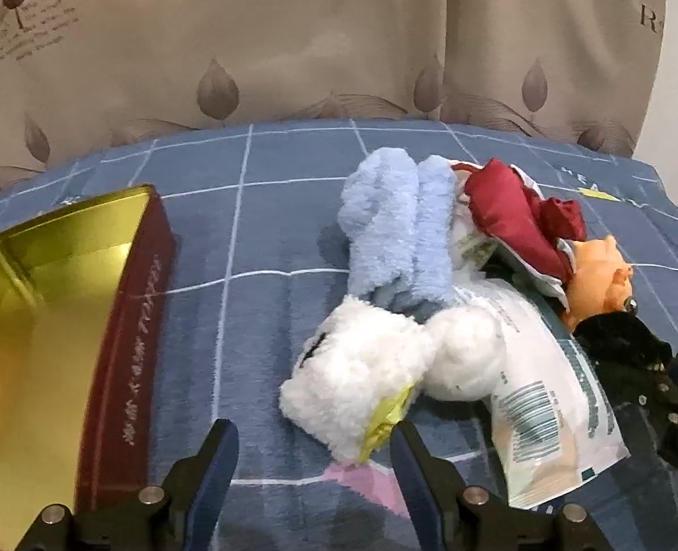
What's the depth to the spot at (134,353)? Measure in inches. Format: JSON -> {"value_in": 6}
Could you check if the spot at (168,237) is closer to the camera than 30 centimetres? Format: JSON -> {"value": true}
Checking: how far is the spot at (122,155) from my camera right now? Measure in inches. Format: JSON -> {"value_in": 14}
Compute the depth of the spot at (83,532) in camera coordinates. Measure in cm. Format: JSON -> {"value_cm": 5}
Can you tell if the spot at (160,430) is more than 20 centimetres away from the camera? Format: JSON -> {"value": false}
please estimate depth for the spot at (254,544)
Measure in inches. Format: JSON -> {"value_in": 4}
